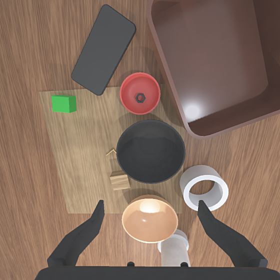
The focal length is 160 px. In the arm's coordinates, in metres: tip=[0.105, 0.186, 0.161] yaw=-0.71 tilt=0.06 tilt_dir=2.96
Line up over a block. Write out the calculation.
Block: at (120, 180)
Where the gripper would land: (150, 142)
Offset right in the image ≈ -0.074 m
Offset up in the image ≈ -0.092 m
Image right, in the arm's axes = (cos(yaw), sin(yaw)) = (cos(-0.71), sin(-0.71)) = (0.758, -0.652)
Image up, in the arm's axes = (-sin(yaw), cos(yaw)) = (0.652, 0.758)
Move = offset right × image right + offset up × image up = -0.074 × (0.758, -0.652) + (-0.092) × (0.652, 0.758) = (-0.116, -0.021) m
New position = tip + move = (0.105, 0.186) + (-0.116, -0.021) = (-0.011, 0.165) m
Length of the move = √((-0.116)² + (-0.021)²) = 0.118 m
Lined up before the move (within 0.02 m)? 0.118 ≥ 0.02, so no
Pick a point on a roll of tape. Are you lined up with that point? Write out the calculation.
Roll of tape: at (209, 197)
Where the gripper would land: (150, 142)
Offset right in the image ≈ 0.148 m
Offset up in the image ≈ -0.137 m
Image right, in the arm's axes = (cos(yaw), sin(yaw)) = (cos(-0.71), sin(-0.71)) = (0.758, -0.652)
Image up, in the arm's axes = (-sin(yaw), cos(yaw)) = (0.652, 0.758)
Move = offset right × image right + offset up × image up = 0.148 × (0.758, -0.652) + (-0.137) × (0.652, 0.758) = (0.023, -0.200) m
New position = tip + move = (0.105, 0.186) + (0.023, -0.200) = (0.128, -0.014) m
Length of the move = √(0.023² + (-0.200)²) = 0.201 m
Lined up (within 0.02 m)? 0.201 ≥ 0.02, so no
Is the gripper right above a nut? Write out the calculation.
Nut: at (137, 98)
Where the gripper would land: (150, 142)
Offset right in the image ≈ -0.031 m
Offset up in the image ≈ 0.104 m
Image right, in the arm's axes = (cos(yaw), sin(yaw)) = (cos(-0.71), sin(-0.71)) = (0.758, -0.652)
Image up, in the arm's axes = (-sin(yaw), cos(yaw)) = (0.652, 0.758)
Move = offset right × image right + offset up × image up = -0.031 × (0.758, -0.652) + 0.104 × (0.652, 0.758) = (0.044, 0.099) m
New position = tip + move = (0.105, 0.186) + (0.044, 0.099) = (0.149, 0.285) m
Length of the move = √(0.044² + 0.099²) = 0.108 m
Lined up (within 0.02 m)? 0.108 ≥ 0.02, so no
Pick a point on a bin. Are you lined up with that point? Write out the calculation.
Bin: at (218, 61)
Where the gripper would land: (150, 142)
Offset right in the image ≈ 0.131 m
Offset up in the image ≈ 0.174 m
Image right, in the arm's axes = (cos(yaw), sin(yaw)) = (cos(-0.71), sin(-0.71)) = (0.758, -0.652)
Image up, in the arm's axes = (-sin(yaw), cos(yaw)) = (0.652, 0.758)
Move = offset right × image right + offset up × image up = 0.131 × (0.758, -0.652) + 0.174 × (0.652, 0.758) = (0.213, 0.046) m
New position = tip + move = (0.105, 0.186) + (0.213, 0.046) = (0.318, 0.232) m
Length of the move = √(0.213² + 0.046²) = 0.218 m
Lined up (within 0.02 m)? 0.218 ≥ 0.02, so no
